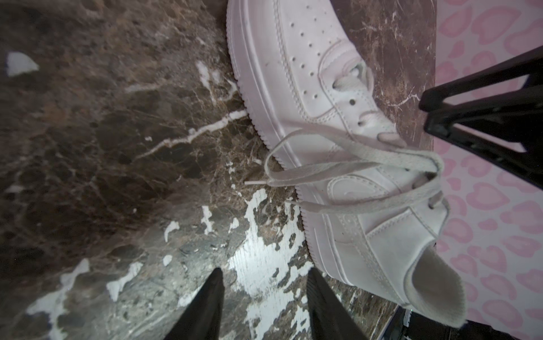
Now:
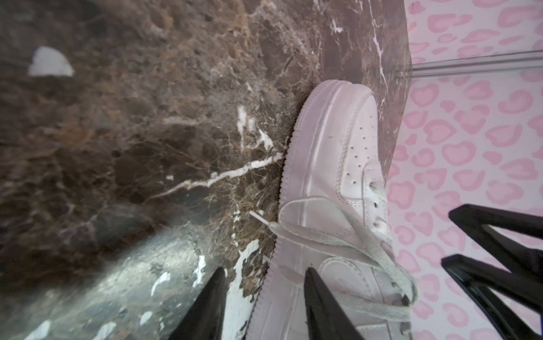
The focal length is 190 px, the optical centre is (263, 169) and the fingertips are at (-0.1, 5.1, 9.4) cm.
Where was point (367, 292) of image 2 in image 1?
[378, 192]
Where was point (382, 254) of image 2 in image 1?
[375, 153]
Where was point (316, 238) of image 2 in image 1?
[308, 172]
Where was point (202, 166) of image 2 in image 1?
[176, 124]
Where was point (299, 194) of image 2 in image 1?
[277, 139]
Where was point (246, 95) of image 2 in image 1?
[201, 50]
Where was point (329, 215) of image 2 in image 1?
[311, 145]
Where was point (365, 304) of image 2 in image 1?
[380, 204]
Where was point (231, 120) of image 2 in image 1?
[193, 77]
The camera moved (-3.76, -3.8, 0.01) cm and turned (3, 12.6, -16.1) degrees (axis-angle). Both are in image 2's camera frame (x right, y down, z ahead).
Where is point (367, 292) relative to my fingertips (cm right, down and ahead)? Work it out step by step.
Match in image 1: (378, 192)
Lens distortion: small, but non-square pixels can throw off triangulation
Estimated depth ~ 13.0 cm
Right of the camera ~ 7.1 cm
Down from the camera ~ 7.9 cm
From the fingertips = (right, down, depth) - fingertips = (7.1, 7.9, 13.0) - (-0.1, 5.1, 9.4) = (7.2, 2.8, 3.6) cm
Between the fingers? no
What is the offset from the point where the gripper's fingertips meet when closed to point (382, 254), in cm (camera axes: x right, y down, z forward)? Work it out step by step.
Match in image 1: (375, 153)
Lens distortion: small, but non-square pixels can throw off triangulation
Estimated depth ~ 12.5 cm
Right of the camera ~ 7.8 cm
Down from the camera ~ 5.2 cm
From the fingertips = (right, down, depth) - fingertips = (7.8, 5.2, 12.5) - (-0.1, 5.1, 9.4) = (7.9, 0.1, 3.1) cm
Between the fingers? no
